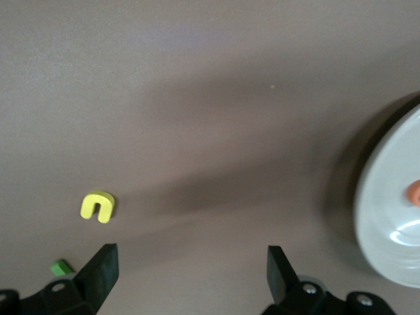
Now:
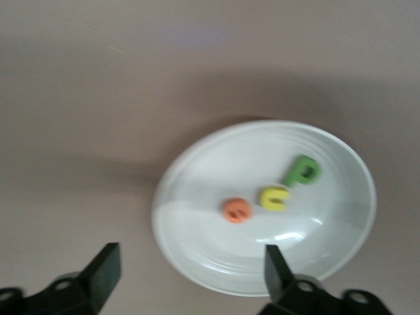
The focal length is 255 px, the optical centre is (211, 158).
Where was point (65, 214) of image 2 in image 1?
[250, 267]
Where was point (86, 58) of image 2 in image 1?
[249, 103]
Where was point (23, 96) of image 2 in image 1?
[196, 164]
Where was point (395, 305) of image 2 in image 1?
out of view
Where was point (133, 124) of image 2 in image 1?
[303, 147]
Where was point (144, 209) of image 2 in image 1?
[327, 229]
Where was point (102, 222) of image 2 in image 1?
hidden
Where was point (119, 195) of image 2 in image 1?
[300, 225]
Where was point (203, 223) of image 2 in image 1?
[392, 219]
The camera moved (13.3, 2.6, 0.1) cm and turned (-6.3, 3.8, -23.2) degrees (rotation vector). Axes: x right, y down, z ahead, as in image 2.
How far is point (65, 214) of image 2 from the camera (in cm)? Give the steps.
Match in image 1: (250, 267)
Lens distortion: small
Without the rotation = (250, 267) rotated by (6.3, -3.8, 23.2) degrees = (194, 239)
Disparity in x = 194 - 65 = 129 px
Pixels from centre = 194 - 211 = -17 px
Depth = (focal length · move right - pixels from centre · move ahead) / disparity = (255 · 13.3 - (-17) · 0.1) / 129 = (3391.5 - (-1.7)) / 129 = 3393.2 / 129 = 26.3 cm
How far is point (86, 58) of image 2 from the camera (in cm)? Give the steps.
Match in image 1: (249, 103)
Lens distortion: small
Without the rotation = (249, 103) rotated by (6.3, -3.8, 23.2) degrees = (258, 91)
Disparity in x = 258 - 86 = 172 px
Pixels from centre = 258 - 211 = 47 px
Depth = (focal length · move right - pixels from centre · move ahead) / disparity = (255 · 13.3 - 47 · 0.1) / 172 = (3391.5 - 4.7) / 172 = 3386.8 / 172 = 19.7 cm
